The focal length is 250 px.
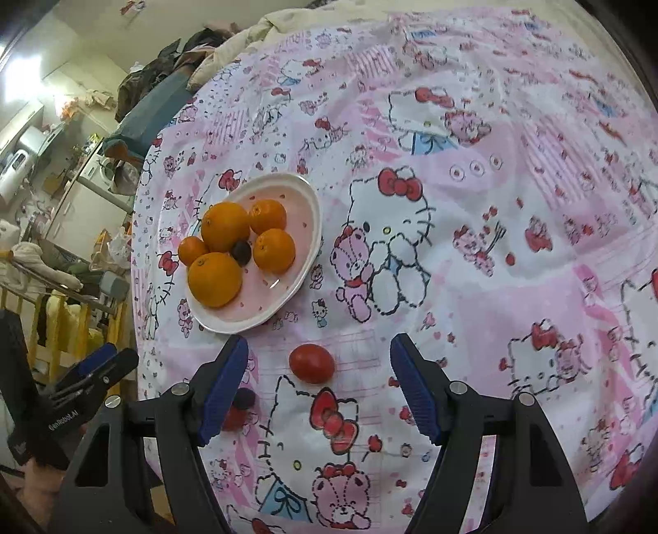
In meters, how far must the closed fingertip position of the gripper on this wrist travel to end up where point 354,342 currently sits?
0.074

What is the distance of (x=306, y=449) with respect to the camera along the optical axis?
0.558 feet

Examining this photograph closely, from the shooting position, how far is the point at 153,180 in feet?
1.399

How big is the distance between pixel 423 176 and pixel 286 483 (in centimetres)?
29.5

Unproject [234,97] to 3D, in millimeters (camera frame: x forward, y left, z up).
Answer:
(469, 199, 417)

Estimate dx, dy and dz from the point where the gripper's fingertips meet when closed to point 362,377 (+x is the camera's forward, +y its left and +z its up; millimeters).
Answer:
(52, -32, -43)

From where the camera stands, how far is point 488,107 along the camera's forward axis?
0.608ft

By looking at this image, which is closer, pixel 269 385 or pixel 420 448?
pixel 420 448

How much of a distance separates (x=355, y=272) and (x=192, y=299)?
7.67 inches

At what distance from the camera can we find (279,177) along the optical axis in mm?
288

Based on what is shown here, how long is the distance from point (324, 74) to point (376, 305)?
427mm

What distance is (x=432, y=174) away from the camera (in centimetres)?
20.6

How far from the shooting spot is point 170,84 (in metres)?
0.508

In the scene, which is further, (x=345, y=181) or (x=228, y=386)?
(x=345, y=181)

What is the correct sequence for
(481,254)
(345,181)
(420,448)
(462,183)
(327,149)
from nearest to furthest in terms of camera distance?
1. (420,448)
2. (481,254)
3. (462,183)
4. (345,181)
5. (327,149)

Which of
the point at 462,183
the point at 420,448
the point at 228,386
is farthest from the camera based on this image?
the point at 462,183

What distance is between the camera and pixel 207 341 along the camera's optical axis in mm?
264

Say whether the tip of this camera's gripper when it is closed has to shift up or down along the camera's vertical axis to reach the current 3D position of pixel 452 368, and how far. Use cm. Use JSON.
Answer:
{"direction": "down", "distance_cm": 2.9}

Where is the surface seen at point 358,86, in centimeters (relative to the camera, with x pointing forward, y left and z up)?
(31.0, -6.0, 29.0)

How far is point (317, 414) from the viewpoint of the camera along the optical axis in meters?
0.185

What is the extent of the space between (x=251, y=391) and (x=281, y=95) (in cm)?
46.1

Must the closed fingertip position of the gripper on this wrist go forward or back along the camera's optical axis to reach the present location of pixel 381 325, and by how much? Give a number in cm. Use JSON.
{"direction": "forward", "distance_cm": 6.0}

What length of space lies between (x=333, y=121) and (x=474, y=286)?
28.0 centimetres

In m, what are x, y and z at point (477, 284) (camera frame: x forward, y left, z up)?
(0.162, -0.117, -0.008)

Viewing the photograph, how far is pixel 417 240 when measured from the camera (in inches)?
7.62

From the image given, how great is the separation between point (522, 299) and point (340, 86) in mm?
403

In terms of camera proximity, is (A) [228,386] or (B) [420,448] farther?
(B) [420,448]
